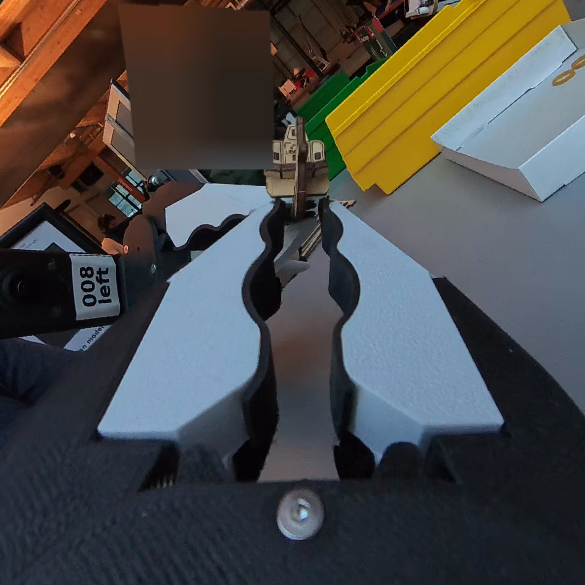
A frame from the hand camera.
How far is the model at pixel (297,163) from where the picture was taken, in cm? 12.0 centimeters
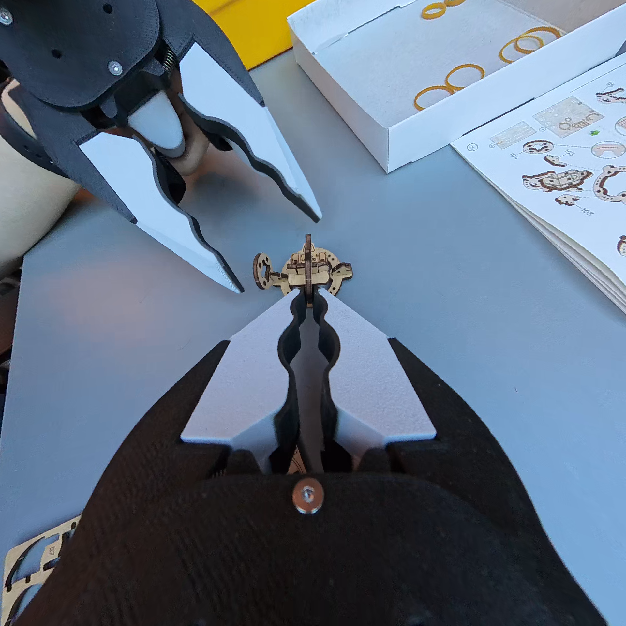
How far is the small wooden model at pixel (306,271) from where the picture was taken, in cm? 13.1 centimeters
